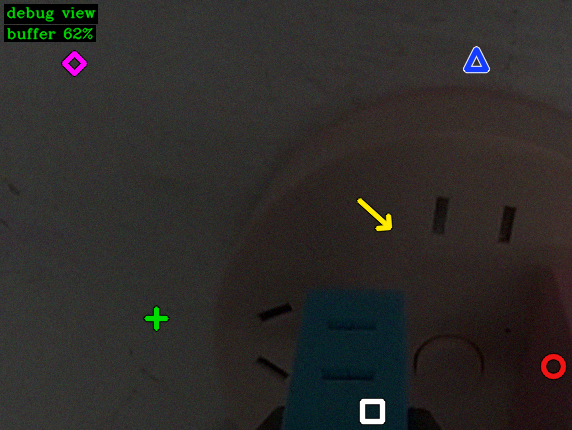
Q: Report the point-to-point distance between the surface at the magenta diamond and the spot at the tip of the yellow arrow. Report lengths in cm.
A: ~8.0cm
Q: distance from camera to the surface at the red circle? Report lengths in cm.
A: ~13.6cm
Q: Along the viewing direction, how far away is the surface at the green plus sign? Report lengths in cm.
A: ~21.5cm
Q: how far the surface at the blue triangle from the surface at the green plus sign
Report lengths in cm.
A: ~10.0cm
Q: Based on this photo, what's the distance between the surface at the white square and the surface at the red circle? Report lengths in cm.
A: ~4.1cm
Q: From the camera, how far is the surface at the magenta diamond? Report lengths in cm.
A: ~19.4cm
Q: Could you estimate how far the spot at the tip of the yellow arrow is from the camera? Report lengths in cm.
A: ~16.2cm
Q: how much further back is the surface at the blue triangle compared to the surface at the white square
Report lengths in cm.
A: ~6.4cm
